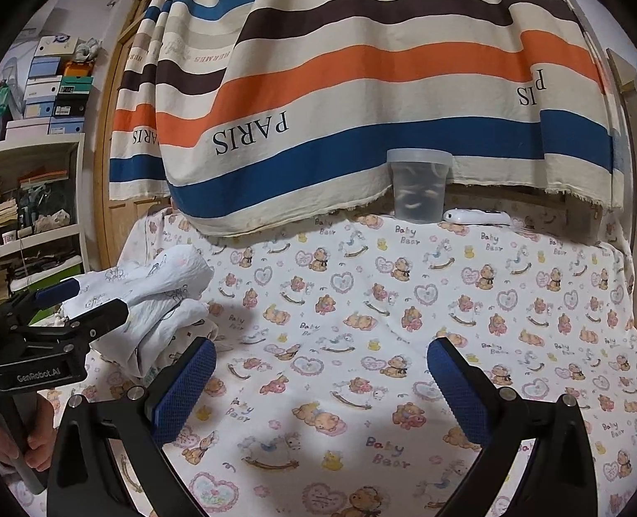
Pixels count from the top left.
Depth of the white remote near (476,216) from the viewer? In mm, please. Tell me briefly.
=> 340 mm or so.
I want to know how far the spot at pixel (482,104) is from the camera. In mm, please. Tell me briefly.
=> 282 mm.
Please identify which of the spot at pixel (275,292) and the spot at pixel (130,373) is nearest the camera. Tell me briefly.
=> Should be the spot at pixel (130,373).
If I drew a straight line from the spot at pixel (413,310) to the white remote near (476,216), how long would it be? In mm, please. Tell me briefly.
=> Close to 180 mm.
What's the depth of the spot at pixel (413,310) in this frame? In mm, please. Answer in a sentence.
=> It's roughly 328 mm from the lens.
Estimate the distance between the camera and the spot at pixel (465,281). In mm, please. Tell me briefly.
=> Somewhere near 323 mm.
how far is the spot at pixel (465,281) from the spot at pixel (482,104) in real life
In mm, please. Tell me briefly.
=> 282 mm or so.
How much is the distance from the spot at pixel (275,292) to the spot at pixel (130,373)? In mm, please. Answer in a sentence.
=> The distance is about 258 mm.
